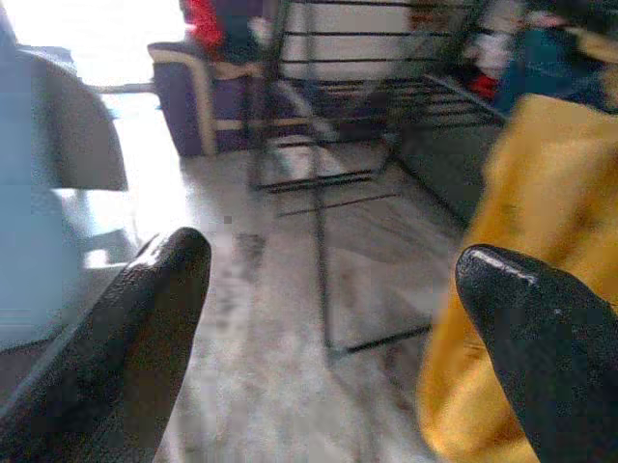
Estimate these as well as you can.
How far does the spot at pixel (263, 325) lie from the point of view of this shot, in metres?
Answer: Maybe 1.053 m.
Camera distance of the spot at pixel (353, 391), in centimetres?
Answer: Roughly 92.5 cm from the viewpoint.
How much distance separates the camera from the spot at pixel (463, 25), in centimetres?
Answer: I'd say 110.5 cm.
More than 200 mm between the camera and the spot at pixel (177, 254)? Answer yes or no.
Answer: no
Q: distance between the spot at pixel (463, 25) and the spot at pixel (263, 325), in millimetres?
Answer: Roughly 1004 mm in a straight line.
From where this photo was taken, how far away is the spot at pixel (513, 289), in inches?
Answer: Depth: 3.2 in.
